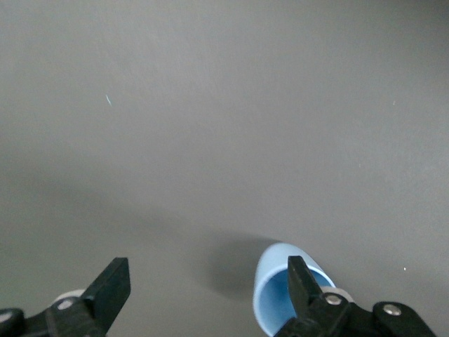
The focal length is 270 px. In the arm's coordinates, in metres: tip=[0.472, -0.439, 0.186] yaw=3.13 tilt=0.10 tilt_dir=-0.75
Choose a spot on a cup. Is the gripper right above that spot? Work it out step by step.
Cup: at (270, 317)
Spot straight below the gripper: (229, 215)
Gap right in the picture: about 0.045 m
Gap up in the picture: about -0.083 m
Picture right, in the arm's axes = (cos(yaw), sin(yaw)) = (cos(3.13), sin(3.13)) = (-1.000, 0.012)
Picture up, in the arm's axes = (-sin(yaw), cos(yaw)) = (-0.012, -1.000)
Move = gap right * picture right + gap up * picture up = 0.045 * (-1.000, 0.012) + (-0.083) * (-0.012, -1.000) = (-0.044, 0.084) m
New position = tip + move = (0.472, -0.439) + (-0.044, 0.084) = (0.428, -0.355) m
Distance to move = sqrt((-0.044)^2 + 0.084^2) = 0.095 m
Lined up (within 0.02 m)? 0.095 >= 0.02, so no
